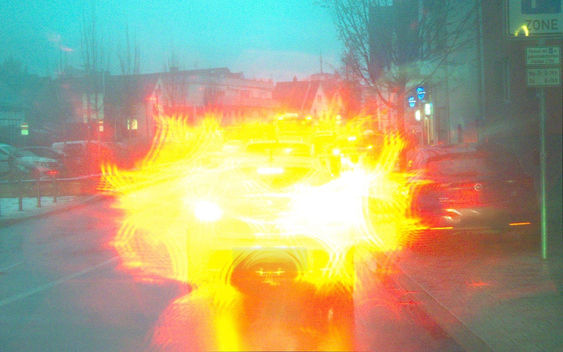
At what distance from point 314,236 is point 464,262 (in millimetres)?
3481

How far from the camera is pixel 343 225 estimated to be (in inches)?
383

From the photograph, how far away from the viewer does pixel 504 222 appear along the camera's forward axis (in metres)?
13.1

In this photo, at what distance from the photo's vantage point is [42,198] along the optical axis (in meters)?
27.9

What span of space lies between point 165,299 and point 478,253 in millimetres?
4909

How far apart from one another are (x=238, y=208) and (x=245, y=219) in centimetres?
13

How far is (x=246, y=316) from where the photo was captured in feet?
31.1

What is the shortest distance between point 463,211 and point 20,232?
8.30 m

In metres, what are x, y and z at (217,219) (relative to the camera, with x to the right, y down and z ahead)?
(-0.60, 0.45, 9.75)

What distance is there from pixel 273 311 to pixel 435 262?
4.08 meters

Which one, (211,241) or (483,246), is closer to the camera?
(211,241)

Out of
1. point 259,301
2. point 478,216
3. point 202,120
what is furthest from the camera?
point 202,120

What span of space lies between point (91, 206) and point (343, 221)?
16.2 meters

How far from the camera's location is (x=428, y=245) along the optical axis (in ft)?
43.8

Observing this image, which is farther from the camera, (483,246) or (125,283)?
(483,246)

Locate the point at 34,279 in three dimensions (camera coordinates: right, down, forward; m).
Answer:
(-2.86, 1.24, 11.71)

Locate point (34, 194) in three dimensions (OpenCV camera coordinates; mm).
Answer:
(-6836, 596, 28032)

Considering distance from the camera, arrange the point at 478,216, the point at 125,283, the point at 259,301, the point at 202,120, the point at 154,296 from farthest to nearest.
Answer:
1. the point at 202,120
2. the point at 478,216
3. the point at 125,283
4. the point at 154,296
5. the point at 259,301

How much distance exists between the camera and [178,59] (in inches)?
2181

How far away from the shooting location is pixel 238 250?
31.5 ft

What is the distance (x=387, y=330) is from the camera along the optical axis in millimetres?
8598

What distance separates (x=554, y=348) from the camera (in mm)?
7384

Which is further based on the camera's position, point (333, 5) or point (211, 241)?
point (333, 5)
